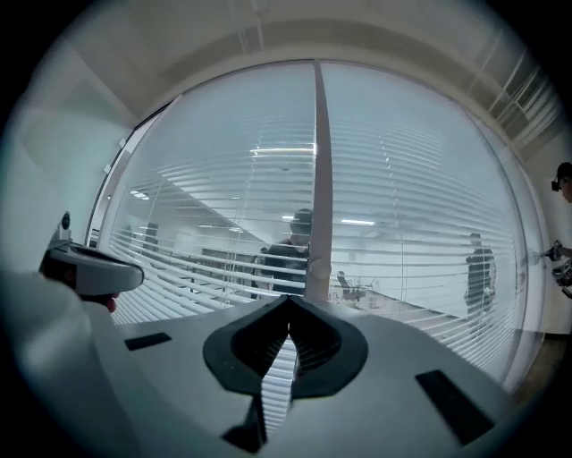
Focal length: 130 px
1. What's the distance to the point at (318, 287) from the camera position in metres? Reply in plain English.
In this image, the depth of the point at (318, 287) is roughly 0.186 m.
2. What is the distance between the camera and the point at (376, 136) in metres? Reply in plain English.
From the viewpoint of this photo, the point at (376, 136) is 0.256 m away.
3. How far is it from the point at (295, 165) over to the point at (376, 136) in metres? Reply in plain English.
The 3D distance between the point at (295, 165) and the point at (376, 136) comes to 0.221 m.
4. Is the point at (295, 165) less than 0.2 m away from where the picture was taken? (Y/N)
N
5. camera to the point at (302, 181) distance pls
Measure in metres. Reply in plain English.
Looking through the camera, the point at (302, 181) is about 0.253 m away.
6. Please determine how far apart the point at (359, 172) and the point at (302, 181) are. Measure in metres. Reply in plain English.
distance from the point at (359, 172) to the point at (302, 181) is roughly 0.115 m
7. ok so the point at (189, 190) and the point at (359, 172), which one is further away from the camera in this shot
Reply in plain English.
Between the point at (189, 190) and the point at (359, 172), the object deeper in the scene is the point at (189, 190).
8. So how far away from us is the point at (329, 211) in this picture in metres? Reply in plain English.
The estimated depth of the point at (329, 211) from the camera is 0.215 m.
